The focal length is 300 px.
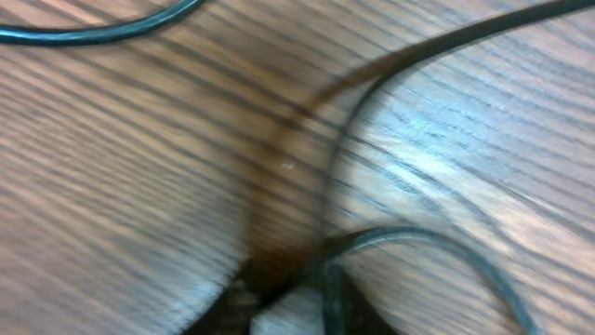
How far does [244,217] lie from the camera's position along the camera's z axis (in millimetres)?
97

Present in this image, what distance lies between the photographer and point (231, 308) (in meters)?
0.06

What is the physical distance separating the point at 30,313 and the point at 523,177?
0.17 meters

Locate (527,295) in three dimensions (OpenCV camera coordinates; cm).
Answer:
(7.4, 4.1, 9.6)

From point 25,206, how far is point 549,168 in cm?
16.9

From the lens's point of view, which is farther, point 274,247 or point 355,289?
point 274,247

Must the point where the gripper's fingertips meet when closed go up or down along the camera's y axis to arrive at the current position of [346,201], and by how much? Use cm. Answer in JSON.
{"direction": "up", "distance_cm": 2.3}

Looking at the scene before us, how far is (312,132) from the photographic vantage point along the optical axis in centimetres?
9.3

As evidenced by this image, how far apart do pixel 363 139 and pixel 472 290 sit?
0.06 m

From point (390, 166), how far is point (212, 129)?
57 mm

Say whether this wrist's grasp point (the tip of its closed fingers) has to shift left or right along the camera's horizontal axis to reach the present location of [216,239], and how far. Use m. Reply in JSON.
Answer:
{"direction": "left", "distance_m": 0.026}

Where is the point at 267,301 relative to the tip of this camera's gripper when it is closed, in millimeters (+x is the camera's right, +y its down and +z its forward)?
(-9, 11, 4)

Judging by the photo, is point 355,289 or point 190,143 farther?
point 190,143

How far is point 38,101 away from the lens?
0.10m

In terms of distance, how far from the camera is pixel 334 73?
3.59 inches

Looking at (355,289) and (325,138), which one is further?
(325,138)

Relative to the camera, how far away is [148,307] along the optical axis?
10.2 centimetres

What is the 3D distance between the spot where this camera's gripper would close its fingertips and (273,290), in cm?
1.0

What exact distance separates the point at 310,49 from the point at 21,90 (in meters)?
0.09

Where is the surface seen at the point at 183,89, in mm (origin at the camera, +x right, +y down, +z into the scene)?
(-36, -24, 94)

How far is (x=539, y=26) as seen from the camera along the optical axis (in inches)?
3.44

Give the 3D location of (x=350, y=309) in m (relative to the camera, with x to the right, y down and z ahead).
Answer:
(0.011, 0.030, 0.063)

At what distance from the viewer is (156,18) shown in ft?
0.30

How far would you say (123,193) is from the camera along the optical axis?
0.10 metres

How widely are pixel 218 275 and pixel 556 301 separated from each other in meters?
0.11
